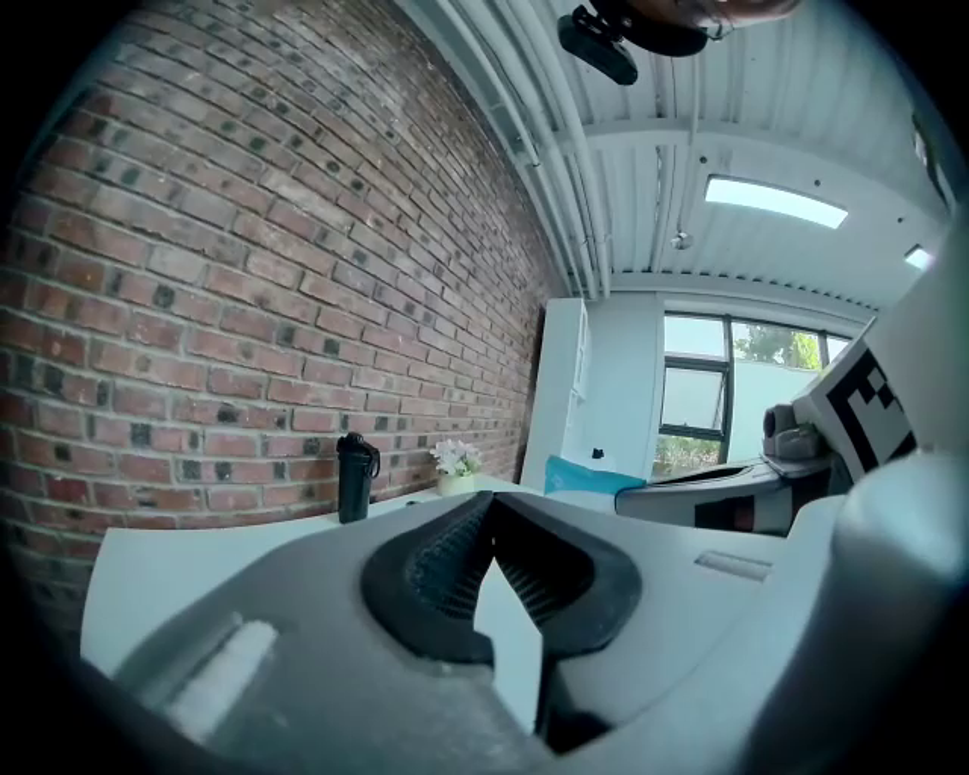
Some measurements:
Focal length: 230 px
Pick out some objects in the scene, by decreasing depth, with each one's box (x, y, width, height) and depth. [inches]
- white cabinet: [521, 298, 69, 194], 55.7 in
- white flower pot: [438, 474, 37, 22], 27.7 in
- black water bottle: [336, 433, 44, 91], 17.1 in

